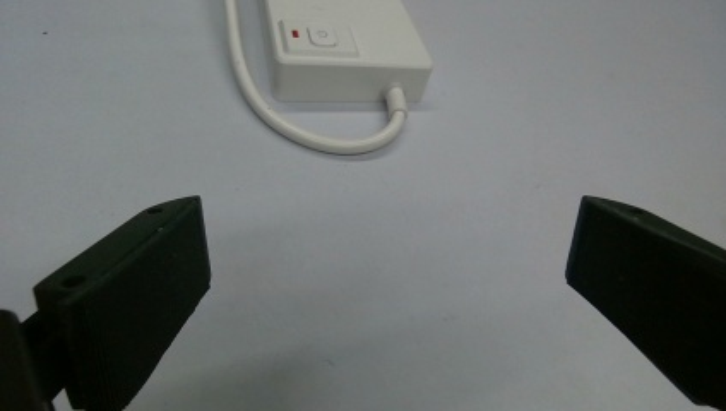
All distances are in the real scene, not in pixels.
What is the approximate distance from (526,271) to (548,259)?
16mm

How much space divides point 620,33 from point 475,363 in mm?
354

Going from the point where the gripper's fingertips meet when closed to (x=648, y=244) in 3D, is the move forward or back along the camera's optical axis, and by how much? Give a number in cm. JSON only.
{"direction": "back", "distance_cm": 3.8}

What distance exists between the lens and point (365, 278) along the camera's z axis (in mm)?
151

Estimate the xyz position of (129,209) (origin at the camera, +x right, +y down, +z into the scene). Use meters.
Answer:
(-0.092, 0.002, 0.145)

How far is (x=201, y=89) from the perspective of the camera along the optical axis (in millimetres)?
188

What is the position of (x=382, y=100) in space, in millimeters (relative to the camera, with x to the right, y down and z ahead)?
(11, -59, 209)

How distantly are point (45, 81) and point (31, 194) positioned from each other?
0.211 ft

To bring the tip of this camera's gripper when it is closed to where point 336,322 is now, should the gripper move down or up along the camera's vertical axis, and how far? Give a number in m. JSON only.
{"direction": "down", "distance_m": 0.042}

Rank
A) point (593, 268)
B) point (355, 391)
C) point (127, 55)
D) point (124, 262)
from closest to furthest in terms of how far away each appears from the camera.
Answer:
point (124, 262), point (593, 268), point (355, 391), point (127, 55)

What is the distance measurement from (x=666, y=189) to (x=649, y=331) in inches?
8.03

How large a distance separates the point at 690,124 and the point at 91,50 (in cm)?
39.6

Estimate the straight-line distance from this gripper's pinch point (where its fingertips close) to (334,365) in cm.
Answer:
6.1

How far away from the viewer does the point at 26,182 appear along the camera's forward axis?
0.466 ft

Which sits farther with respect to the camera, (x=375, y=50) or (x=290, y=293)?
(x=375, y=50)

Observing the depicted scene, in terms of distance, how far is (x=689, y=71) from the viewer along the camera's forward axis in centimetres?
33.0

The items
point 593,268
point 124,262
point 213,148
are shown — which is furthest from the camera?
point 213,148

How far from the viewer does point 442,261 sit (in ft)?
0.534

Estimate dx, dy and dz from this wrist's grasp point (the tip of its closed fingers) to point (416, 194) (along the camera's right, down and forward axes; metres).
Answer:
(0.016, -0.007, 0.069)

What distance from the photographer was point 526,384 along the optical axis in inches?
5.57

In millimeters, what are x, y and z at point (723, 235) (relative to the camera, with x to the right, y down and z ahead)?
(211, 17, 216)

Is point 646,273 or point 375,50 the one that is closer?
point 646,273

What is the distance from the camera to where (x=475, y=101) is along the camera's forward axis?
232 mm

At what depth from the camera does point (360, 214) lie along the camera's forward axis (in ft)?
0.548

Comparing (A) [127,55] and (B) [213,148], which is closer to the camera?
(B) [213,148]

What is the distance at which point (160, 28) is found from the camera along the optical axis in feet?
0.678

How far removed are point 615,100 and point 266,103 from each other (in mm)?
251
